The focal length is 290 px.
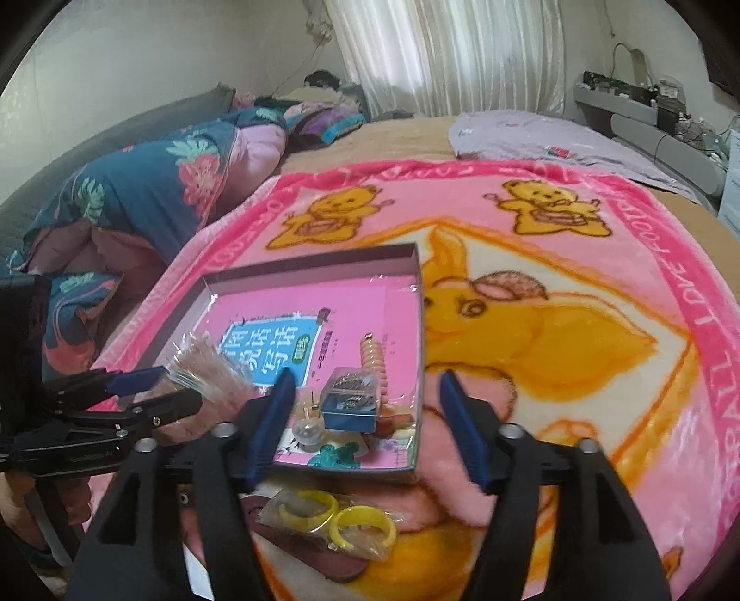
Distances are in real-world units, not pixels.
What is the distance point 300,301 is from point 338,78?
267.1 centimetres

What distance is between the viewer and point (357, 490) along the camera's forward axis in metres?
0.158

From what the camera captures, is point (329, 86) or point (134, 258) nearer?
point (134, 258)

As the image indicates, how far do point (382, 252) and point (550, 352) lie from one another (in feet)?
0.649

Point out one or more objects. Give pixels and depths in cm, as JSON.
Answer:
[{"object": "tray", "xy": [324, 264], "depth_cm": 32.4}, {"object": "flowered quilt", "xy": [139, 199], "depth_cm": 37.6}]

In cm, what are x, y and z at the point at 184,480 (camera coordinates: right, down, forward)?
(-5.6, 5.4, 6.1)

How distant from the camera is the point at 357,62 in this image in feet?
6.059

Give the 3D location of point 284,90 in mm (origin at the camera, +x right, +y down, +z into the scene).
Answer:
(-776, -1993, 2013)

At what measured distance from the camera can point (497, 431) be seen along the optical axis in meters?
0.077

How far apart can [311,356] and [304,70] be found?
111.47 inches

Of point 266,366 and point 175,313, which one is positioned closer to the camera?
point 266,366

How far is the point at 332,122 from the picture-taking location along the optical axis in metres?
1.116

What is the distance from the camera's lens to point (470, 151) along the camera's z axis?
570 millimetres

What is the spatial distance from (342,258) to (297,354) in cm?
12.2

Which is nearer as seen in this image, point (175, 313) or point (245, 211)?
point (175, 313)

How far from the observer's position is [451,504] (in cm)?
14.1

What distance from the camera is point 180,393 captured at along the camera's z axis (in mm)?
146

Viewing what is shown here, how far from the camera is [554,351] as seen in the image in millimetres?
199
